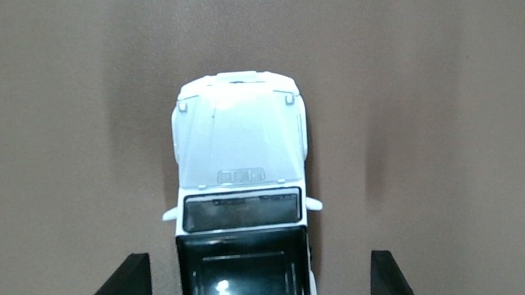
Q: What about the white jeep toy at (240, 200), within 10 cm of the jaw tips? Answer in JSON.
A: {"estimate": true}
